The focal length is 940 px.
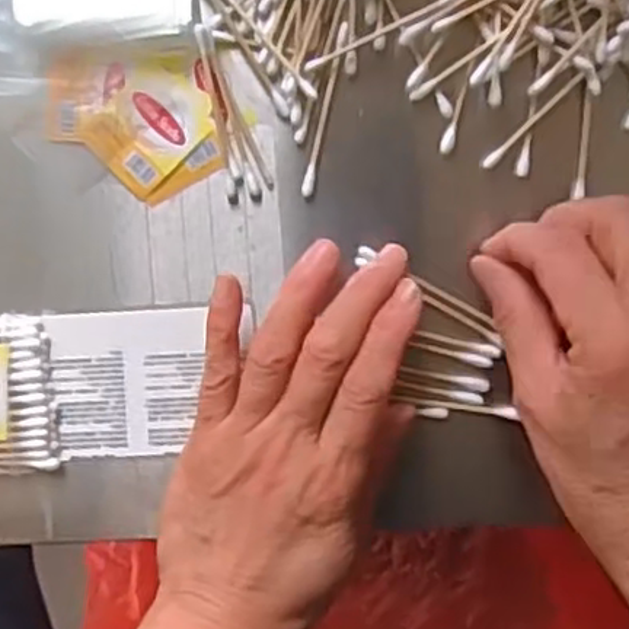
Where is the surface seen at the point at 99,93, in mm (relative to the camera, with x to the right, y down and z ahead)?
(-90, -92, 381)

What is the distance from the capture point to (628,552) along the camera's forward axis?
1.066 ft

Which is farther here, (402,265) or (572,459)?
(402,265)

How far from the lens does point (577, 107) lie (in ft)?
1.25

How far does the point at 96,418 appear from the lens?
1.307ft

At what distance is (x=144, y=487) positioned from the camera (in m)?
0.42

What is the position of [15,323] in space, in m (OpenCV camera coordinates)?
(-0.126, 0.004, 0.390)

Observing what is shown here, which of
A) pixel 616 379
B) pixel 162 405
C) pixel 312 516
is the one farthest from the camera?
pixel 162 405

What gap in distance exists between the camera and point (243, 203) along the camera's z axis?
0.39 metres

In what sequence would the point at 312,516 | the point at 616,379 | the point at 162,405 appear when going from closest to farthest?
the point at 616,379 → the point at 312,516 → the point at 162,405

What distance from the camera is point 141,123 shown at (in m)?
0.38

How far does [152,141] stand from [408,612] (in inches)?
21.15

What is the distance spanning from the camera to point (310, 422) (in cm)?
36.1

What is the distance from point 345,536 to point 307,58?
0.610 ft

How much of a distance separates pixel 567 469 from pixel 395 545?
475mm

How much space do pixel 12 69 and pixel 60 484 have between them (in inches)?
6.97

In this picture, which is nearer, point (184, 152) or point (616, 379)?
point (616, 379)

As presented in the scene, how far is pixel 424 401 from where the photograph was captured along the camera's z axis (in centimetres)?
39.2

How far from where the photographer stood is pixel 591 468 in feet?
1.06

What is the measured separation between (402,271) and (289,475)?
0.09m

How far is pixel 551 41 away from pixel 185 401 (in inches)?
8.13

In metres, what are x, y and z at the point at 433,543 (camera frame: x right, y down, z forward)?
(0.093, 0.180, 0.786)

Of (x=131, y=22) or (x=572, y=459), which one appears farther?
(x=131, y=22)
